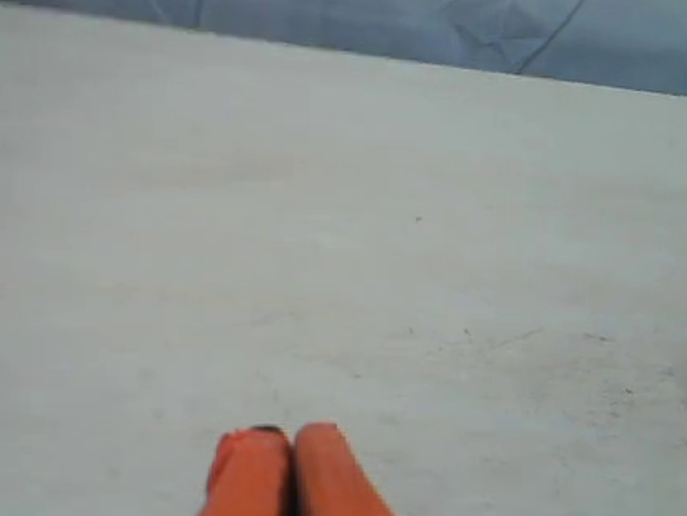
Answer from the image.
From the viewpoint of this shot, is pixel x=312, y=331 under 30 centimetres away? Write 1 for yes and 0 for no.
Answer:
0
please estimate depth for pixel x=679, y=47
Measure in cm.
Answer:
Depth: 72.8 centimetres.
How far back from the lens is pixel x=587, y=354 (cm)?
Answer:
About 40.2 centimetres from the camera.
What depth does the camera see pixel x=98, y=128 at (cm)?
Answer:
Roughly 50.6 centimetres from the viewpoint.
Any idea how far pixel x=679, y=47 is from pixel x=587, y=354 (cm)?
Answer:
It's about 43.1 centimetres.
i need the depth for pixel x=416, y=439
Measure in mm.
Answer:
Roughly 341 millimetres from the viewpoint.
